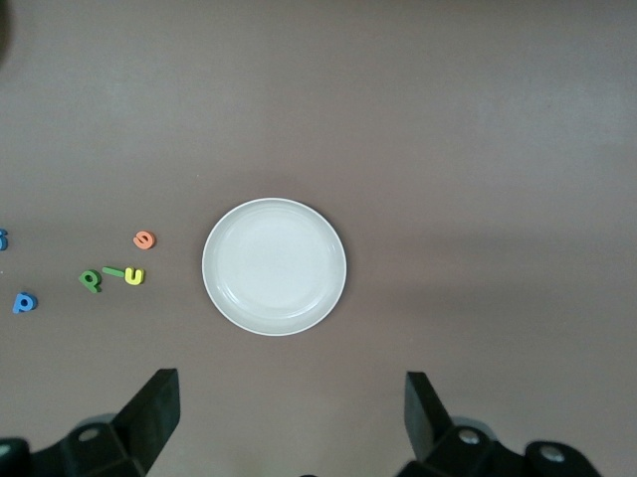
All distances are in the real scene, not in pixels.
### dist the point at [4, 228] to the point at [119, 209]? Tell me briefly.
About 6.7 in apart.

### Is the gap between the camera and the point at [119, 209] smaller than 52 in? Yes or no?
Yes.

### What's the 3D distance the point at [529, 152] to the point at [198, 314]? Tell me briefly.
Just about 20.6 in.

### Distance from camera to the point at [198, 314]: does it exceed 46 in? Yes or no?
No.

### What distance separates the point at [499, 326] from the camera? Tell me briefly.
Around 22.8 in.

